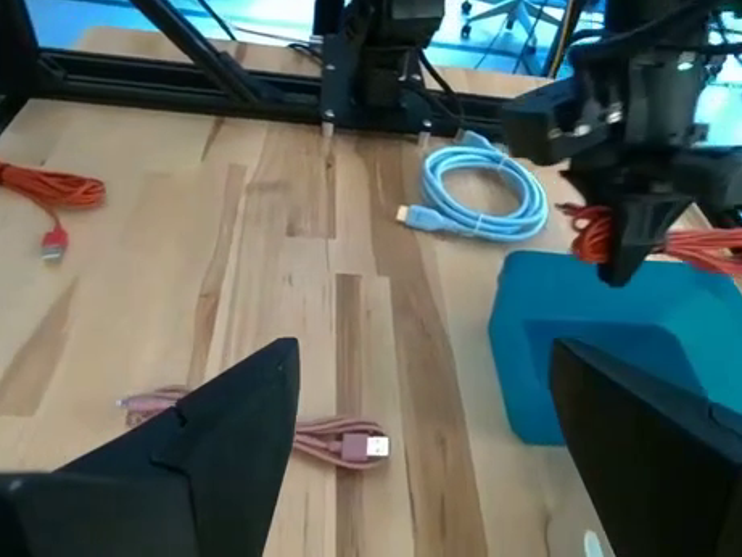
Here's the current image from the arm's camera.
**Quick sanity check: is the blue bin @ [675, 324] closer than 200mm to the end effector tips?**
No.

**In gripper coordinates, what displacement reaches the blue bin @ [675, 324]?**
226mm right, 135mm down, 284mm forward.

